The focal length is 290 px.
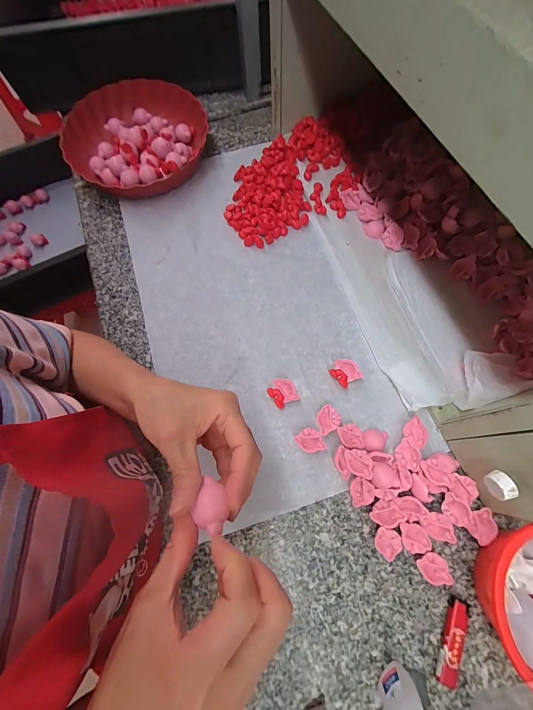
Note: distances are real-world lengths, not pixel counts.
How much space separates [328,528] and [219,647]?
233 mm

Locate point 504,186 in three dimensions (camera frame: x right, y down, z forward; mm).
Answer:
(155, -110, 189)

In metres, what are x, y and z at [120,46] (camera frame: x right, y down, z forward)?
(-0.240, -0.507, 0.477)

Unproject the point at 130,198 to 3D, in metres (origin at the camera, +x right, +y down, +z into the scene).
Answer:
(-0.234, -0.269, 0.500)

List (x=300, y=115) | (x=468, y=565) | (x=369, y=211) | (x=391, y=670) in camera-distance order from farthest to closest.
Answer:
(x=300, y=115) > (x=369, y=211) > (x=468, y=565) > (x=391, y=670)

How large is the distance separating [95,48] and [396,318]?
0.67 meters

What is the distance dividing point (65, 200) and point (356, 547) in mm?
1103

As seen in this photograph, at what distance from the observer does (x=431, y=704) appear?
0.943 feet

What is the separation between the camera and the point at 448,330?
395 mm

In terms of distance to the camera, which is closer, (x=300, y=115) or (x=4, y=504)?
(x=4, y=504)

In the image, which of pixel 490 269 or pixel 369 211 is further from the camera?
pixel 369 211

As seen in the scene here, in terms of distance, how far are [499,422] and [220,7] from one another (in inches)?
28.54

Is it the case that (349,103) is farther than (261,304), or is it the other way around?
(349,103)

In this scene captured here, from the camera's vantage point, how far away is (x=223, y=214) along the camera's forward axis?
0.48m

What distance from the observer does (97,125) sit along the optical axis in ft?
1.77

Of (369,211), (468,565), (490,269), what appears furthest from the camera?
(369,211)

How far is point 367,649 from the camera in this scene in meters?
0.30

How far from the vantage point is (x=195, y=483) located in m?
0.20

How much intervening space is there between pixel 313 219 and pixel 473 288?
26.1 centimetres

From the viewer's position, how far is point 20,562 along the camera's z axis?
0.18 meters

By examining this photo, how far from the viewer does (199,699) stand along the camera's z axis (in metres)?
0.13

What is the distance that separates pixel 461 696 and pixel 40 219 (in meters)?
1.27

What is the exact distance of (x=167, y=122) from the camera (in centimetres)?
53.8
